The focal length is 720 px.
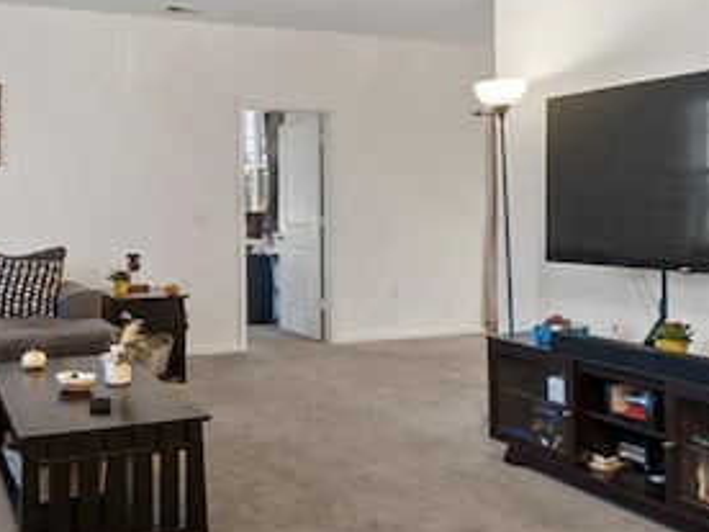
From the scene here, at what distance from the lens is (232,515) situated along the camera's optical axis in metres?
2.67

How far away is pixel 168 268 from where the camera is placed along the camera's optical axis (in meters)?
5.41

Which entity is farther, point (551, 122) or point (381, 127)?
point (381, 127)

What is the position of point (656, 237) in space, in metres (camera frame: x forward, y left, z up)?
(3.10, -1.11, 0.12)

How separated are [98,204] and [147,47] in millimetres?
1263

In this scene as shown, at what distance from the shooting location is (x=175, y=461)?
8.01ft

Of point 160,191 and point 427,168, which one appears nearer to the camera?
point 160,191

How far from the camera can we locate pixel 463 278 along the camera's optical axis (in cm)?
685

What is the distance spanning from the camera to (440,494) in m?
3.07

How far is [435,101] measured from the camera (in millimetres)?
6633

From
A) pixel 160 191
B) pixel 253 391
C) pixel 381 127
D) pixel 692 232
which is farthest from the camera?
pixel 381 127

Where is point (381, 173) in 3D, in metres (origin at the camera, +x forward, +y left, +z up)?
(6.38, -0.18, 0.81)

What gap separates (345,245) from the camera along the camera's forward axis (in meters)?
6.22

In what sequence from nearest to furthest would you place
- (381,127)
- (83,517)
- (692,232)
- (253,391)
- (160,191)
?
(83,517), (692,232), (253,391), (160,191), (381,127)

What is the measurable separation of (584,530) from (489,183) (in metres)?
4.44

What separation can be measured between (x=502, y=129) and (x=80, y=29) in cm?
305

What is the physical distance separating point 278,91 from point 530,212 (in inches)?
104

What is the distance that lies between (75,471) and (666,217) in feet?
7.75

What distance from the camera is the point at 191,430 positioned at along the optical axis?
2.44m

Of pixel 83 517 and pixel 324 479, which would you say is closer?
pixel 83 517

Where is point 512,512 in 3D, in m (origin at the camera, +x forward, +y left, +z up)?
(2.96, -0.55, -0.92)

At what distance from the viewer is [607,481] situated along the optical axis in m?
3.11

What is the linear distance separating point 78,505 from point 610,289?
252 centimetres
